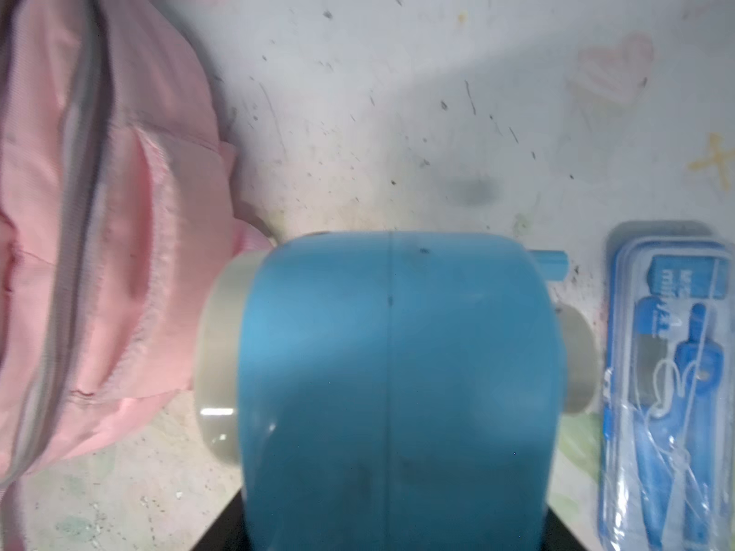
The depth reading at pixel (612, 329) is 154 mm.
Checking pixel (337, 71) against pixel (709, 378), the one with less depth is pixel (709, 378).
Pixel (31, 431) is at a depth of 154 mm.
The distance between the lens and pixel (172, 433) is 224 mm.
